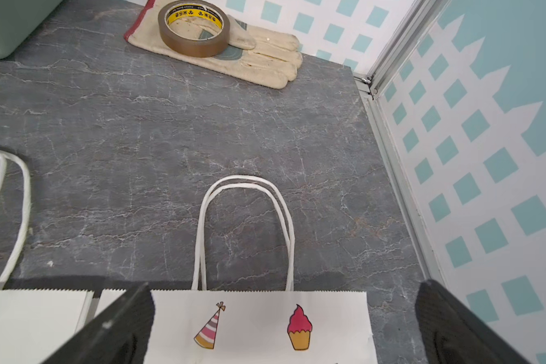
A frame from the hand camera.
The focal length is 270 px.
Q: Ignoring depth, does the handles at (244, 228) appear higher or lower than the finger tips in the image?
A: higher
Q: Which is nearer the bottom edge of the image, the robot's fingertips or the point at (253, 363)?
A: the point at (253, 363)
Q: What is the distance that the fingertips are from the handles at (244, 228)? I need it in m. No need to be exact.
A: 0.18 m
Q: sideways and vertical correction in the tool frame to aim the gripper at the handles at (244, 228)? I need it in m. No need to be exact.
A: 0.04 m to the left and 0.09 m down
